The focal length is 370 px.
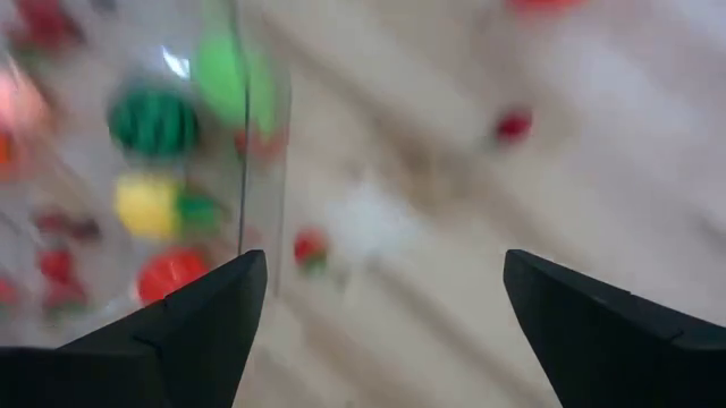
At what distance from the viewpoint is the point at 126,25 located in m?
0.32

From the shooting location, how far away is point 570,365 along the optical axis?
0.08m

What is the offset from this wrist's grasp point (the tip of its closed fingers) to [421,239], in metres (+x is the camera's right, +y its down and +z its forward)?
(0.036, 0.011, 0.181)

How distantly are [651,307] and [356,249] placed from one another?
0.782ft

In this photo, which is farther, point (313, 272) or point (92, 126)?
point (92, 126)

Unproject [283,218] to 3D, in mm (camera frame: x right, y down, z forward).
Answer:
(-66, 13, 309)

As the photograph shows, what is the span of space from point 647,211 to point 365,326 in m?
0.23

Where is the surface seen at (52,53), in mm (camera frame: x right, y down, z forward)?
(-280, -134, 330)

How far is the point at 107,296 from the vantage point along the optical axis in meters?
0.35

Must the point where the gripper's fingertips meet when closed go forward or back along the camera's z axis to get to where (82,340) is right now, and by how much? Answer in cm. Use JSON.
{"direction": "back", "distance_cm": 5.1}

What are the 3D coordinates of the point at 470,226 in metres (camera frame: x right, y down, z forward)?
(0.083, 0.018, 0.282)

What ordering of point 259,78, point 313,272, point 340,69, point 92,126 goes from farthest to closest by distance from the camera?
point 92,126 > point 313,272 > point 340,69 > point 259,78

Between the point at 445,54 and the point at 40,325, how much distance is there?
45.7 cm

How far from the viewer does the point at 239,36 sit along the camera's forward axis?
0.30m

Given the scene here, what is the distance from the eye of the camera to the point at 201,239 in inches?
12.72

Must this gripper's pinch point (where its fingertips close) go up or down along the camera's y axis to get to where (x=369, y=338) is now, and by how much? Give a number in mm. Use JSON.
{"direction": "down", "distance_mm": 95}

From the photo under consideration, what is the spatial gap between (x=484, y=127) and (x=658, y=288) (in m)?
0.17

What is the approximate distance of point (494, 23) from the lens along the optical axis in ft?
0.87

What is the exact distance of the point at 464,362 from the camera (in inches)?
11.54

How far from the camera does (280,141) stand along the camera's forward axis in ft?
0.99

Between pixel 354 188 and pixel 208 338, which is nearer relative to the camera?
pixel 208 338

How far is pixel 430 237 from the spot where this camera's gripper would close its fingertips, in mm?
185

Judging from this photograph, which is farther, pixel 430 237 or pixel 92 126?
pixel 92 126

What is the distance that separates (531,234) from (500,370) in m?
0.11

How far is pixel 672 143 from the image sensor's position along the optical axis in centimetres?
25.3

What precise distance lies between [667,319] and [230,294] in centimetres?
8.5

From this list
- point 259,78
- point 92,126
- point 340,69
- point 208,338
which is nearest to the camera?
point 208,338
